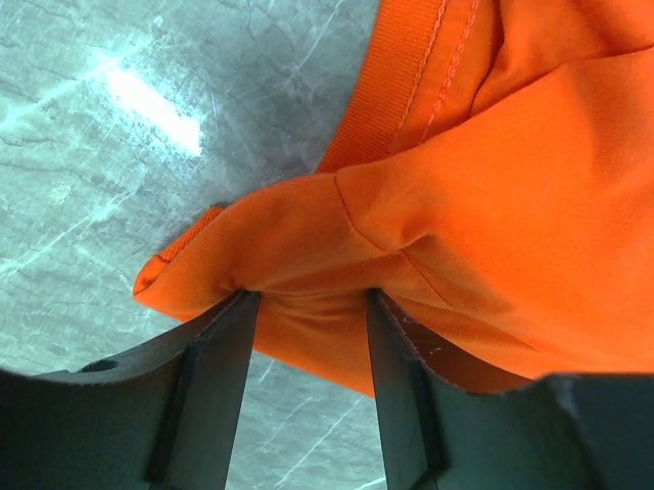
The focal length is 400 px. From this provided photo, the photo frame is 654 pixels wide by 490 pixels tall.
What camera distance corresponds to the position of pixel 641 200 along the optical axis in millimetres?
136

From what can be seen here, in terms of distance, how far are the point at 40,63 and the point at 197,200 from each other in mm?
56

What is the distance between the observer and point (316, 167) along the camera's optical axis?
13.2 centimetres

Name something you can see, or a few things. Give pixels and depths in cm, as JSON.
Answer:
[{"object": "orange shirt", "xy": [491, 225], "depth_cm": 13.6}]

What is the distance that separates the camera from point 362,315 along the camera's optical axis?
153 mm

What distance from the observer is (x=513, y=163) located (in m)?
0.129

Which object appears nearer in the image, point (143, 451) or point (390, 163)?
point (143, 451)

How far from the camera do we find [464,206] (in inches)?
5.18

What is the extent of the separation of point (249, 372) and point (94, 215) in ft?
0.290

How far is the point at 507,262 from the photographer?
14.0cm

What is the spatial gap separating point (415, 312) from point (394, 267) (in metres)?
0.024

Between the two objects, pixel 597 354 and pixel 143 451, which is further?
pixel 597 354

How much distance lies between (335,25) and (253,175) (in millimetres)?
51

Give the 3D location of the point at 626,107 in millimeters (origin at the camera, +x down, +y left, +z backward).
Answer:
(-43, -92, -120)

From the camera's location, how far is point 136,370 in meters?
0.071

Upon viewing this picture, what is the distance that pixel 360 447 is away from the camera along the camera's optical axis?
0.671 ft

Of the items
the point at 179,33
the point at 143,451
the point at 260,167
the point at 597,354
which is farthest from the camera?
the point at 597,354

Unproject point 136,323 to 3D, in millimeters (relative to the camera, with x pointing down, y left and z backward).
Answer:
(30, 74, -156)
